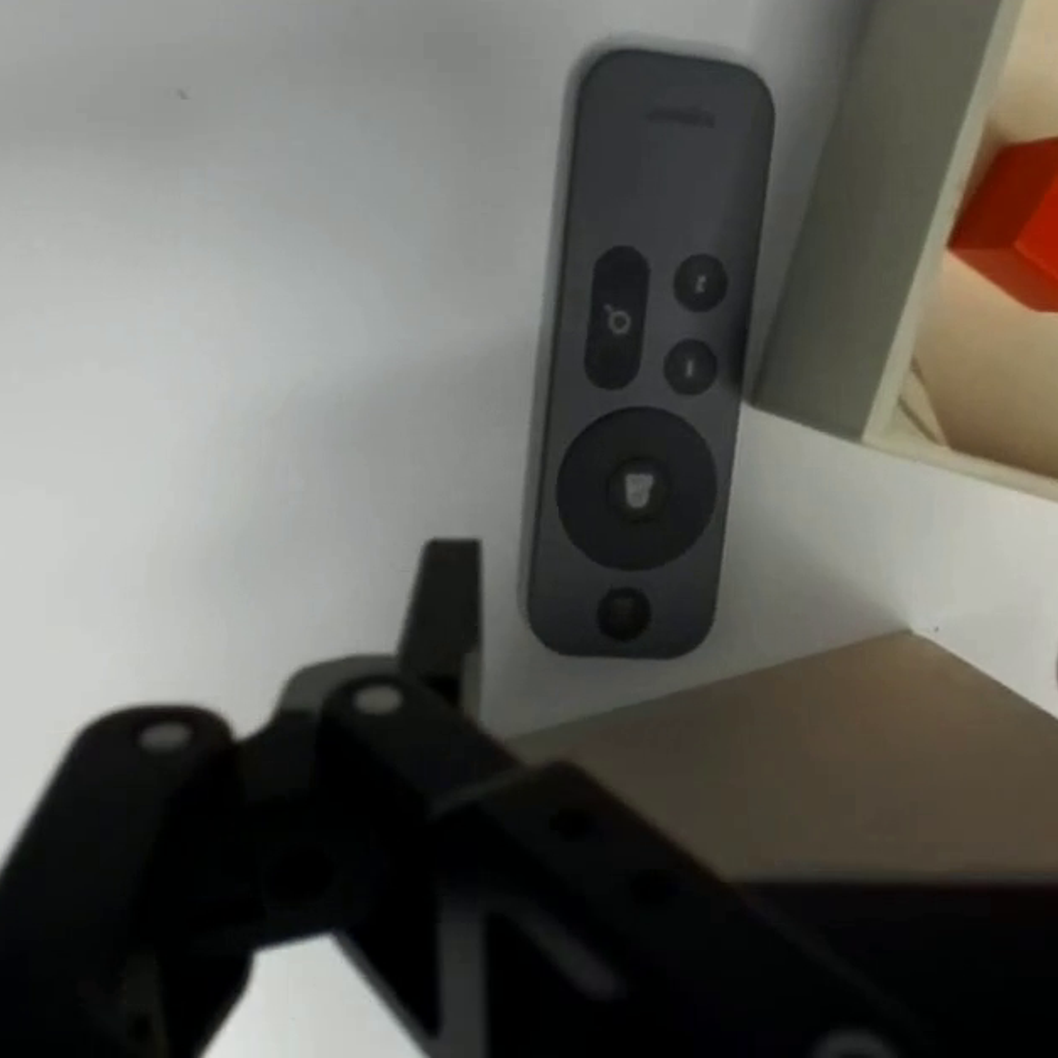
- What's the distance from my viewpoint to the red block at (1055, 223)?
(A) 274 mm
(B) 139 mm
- A
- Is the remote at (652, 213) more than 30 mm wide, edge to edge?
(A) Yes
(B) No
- A
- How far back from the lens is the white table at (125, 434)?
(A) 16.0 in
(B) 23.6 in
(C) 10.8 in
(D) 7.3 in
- C
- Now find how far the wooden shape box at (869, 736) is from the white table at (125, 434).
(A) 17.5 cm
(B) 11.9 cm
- A
